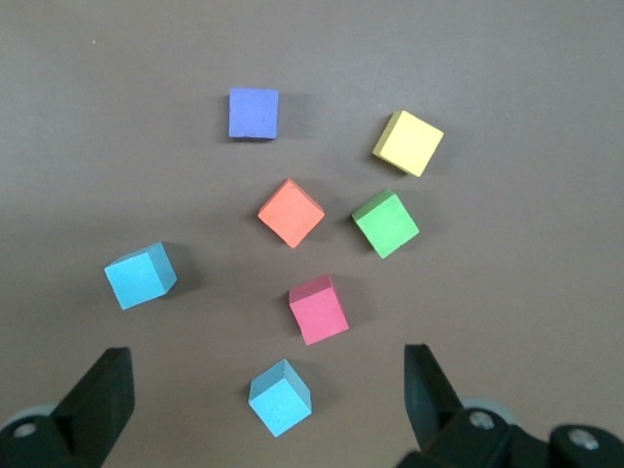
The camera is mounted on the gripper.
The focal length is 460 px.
How wide must the gripper open to fit around the orange cube near [290, 211]? Tell me briefly.
Looks like 0.062 meters.
The purple block near [253, 106] width? Tell me briefly.
0.058 meters or so.
distance from the green block near [383, 220] to the orange cube near [290, 211]? Tell me briefly.
Best guess: 0.115 meters.
